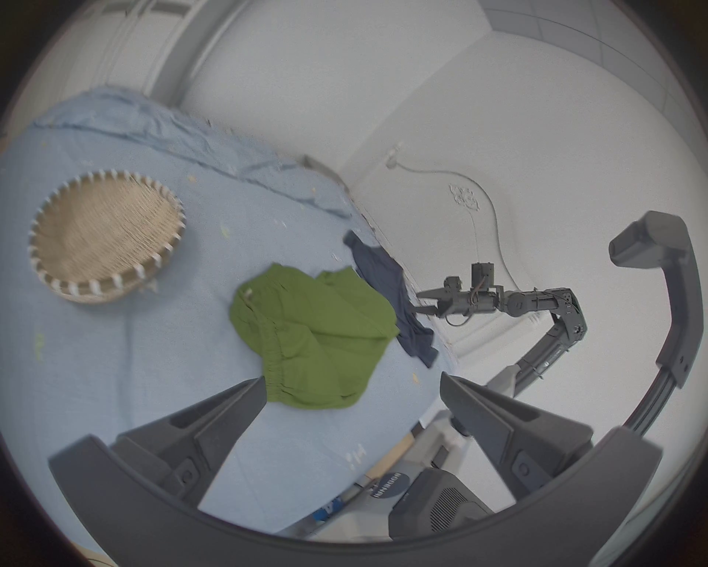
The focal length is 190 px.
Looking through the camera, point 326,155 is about 160.2 cm away.
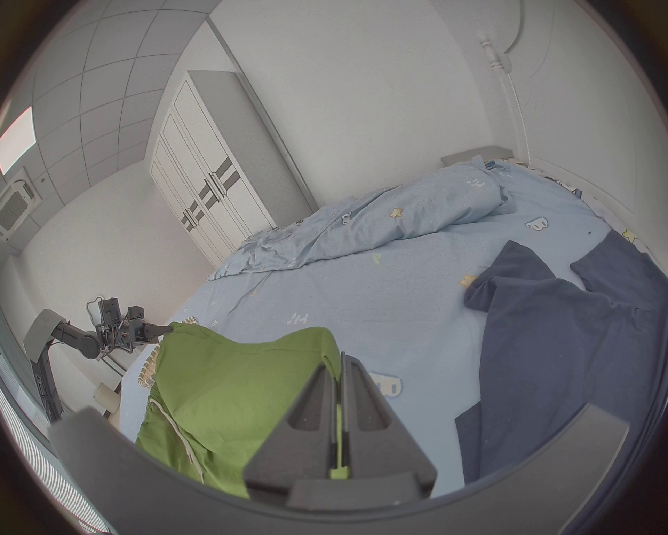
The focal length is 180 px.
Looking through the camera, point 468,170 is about 40.9 cm away.
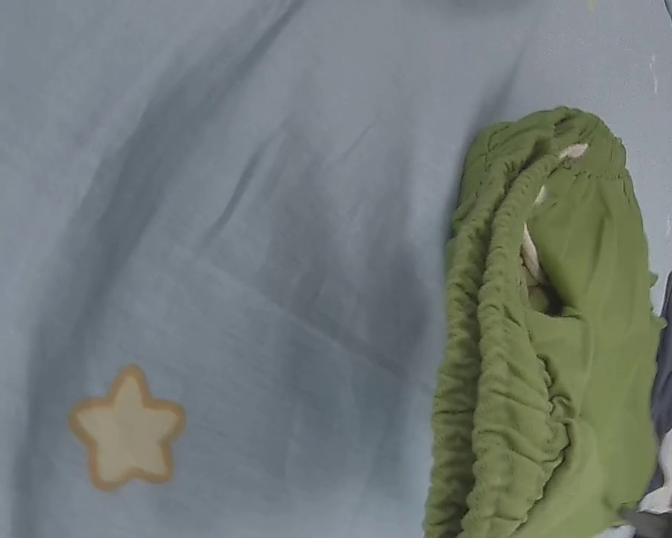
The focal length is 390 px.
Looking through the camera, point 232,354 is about 12.8 cm away.
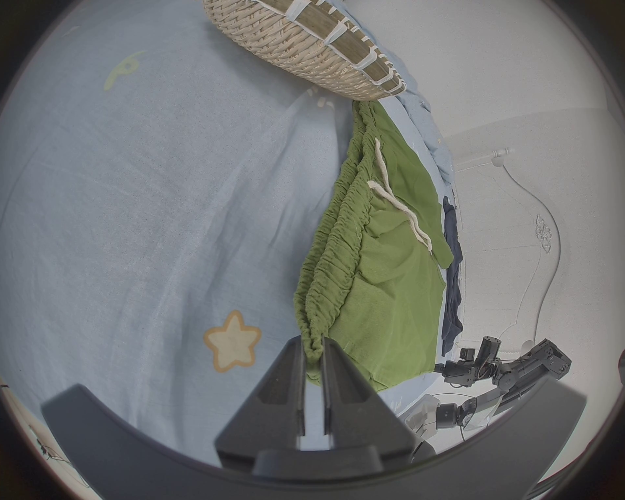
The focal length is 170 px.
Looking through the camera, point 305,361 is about 7.3 cm away.
